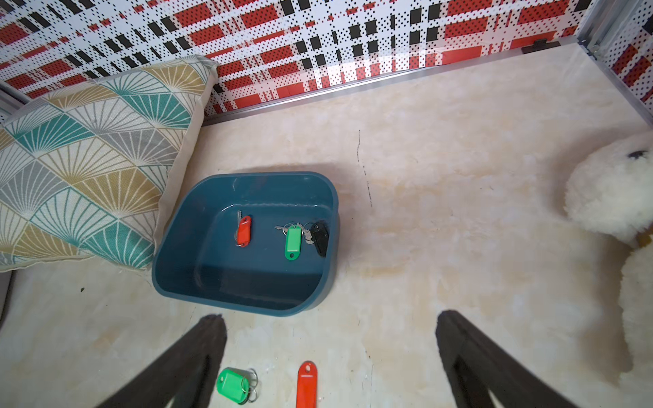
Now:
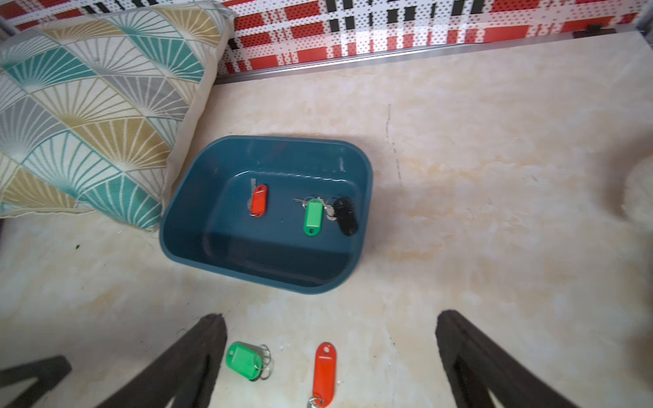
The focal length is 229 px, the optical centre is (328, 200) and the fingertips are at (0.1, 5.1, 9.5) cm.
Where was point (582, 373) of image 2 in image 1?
[541, 370]
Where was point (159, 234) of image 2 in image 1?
[152, 272]
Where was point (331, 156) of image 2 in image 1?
[305, 184]
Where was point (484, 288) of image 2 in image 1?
[449, 296]
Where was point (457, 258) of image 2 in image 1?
[424, 269]
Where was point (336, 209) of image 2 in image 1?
[313, 233]
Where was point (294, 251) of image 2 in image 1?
[277, 276]
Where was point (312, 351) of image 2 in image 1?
[295, 370]
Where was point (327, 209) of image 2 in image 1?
[305, 234]
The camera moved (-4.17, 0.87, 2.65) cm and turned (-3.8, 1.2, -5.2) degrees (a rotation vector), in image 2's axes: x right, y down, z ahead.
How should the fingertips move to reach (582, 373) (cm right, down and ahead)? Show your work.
In image 1: (541, 370)
Lens distortion: small
Corrected for the turn = (541, 370) rotated by (3.8, -1.2, 5.2) degrees = (508, 362)
Shift in x = 508 - 582 = -74 px
Pixels from centre = 508 - 328 = 180 px
Depth = (focal length × move right - pixels from centre × move ahead) / shift = (229 × (-4.17) - 180 × 2.65) / (-74) = (-954.93 - 477) / (-74) = -1431.93 / (-74) = 19.4 cm
Right of the camera ≈ 21.6 cm
Down from the camera ≈ 13.8 cm
From the fingertips = (right, down, depth) - fingertips = (21.6, 13.8, 19.4) - (0.1, 5.1, 9.5) = (21.5, 8.7, 9.9) cm
Between the fingers? no
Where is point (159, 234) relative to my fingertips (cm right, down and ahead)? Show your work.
In image 1: (152, 272)
Lens distortion: small
Corrected for the turn = (152, 272) rotated by (3.8, -1.2, 5.2) degrees = (142, 240)
Shift in x = 142 - 159 = -17 px
Pixels from centre = 142 - 328 = -186 px
Depth = (focal length × move right - pixels from centre × move ahead) / shift = (229 × (-4.17) - (-186) × 2.65) / (-17) = (-954.93 - (-492.9)) / (-17) = -462.03 / (-17) = 27.2 cm
Right of the camera ≈ -20.1 cm
Down from the camera ≈ 3.8 cm
From the fingertips = (right, down, depth) - fingertips = (-20.1, 3.8, 27.2) - (0.1, 5.1, 9.5) = (-20.2, -1.3, 17.7) cm
Between the fingers? no
